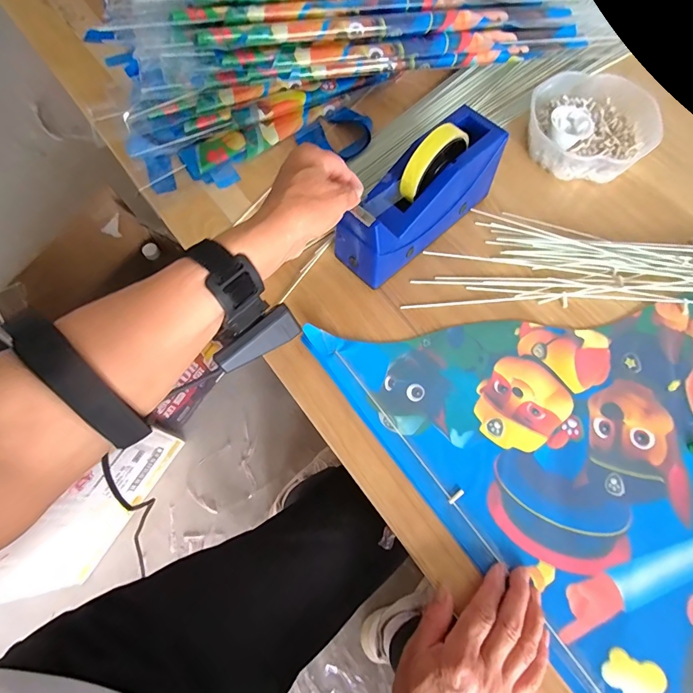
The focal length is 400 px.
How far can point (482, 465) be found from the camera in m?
0.387

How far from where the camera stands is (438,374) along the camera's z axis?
16.70 inches

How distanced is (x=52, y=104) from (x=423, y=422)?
1.563m

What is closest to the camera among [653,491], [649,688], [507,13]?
[649,688]

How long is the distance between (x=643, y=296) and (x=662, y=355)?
68 millimetres

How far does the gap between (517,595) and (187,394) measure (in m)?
0.729

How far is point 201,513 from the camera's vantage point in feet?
2.777

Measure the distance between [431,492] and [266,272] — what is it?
0.252 metres

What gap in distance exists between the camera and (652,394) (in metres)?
0.412

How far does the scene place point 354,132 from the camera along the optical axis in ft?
1.821

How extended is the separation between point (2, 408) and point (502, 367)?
1.330ft

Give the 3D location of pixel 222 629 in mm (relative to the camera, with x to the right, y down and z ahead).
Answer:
(-103, 236, 335)

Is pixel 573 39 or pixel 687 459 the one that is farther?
pixel 573 39

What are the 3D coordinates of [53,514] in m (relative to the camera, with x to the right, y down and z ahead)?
(-0.452, 0.259, 0.621)

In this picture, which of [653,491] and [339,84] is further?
[339,84]

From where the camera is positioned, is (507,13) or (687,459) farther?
(507,13)

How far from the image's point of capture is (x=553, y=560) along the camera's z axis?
0.356 m

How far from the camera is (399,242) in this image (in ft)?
1.375

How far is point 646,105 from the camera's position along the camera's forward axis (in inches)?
20.49

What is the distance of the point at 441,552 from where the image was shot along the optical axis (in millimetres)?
363

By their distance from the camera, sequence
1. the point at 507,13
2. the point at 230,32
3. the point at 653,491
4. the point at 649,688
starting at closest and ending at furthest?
the point at 649,688 → the point at 653,491 → the point at 230,32 → the point at 507,13

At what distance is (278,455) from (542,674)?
0.651 meters

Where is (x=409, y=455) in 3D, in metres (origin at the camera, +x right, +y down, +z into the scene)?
(0.062, 0.107, 0.394)
